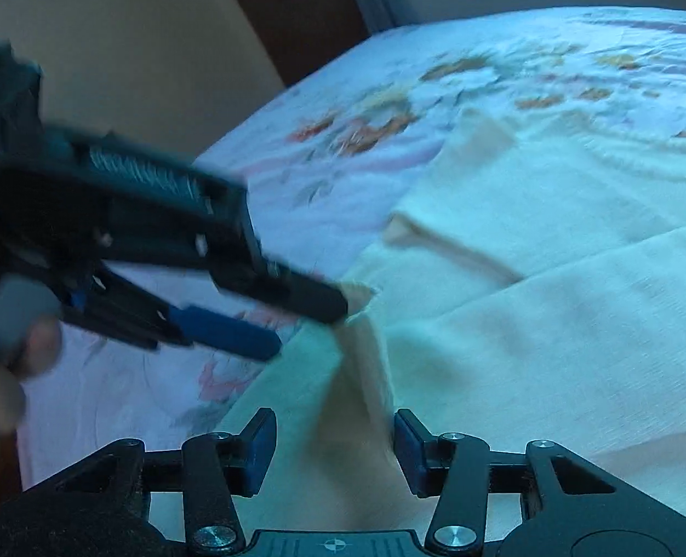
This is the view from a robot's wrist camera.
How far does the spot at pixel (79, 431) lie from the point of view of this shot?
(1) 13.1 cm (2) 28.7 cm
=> 2
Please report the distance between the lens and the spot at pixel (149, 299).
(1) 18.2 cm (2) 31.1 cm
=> 1
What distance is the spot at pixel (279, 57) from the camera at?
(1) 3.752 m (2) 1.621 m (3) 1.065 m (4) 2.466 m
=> 4
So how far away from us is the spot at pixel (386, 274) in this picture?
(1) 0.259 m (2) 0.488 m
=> 1
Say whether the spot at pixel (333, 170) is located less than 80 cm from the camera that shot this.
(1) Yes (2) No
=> 1
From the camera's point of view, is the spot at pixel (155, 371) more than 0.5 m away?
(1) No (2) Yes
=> 1
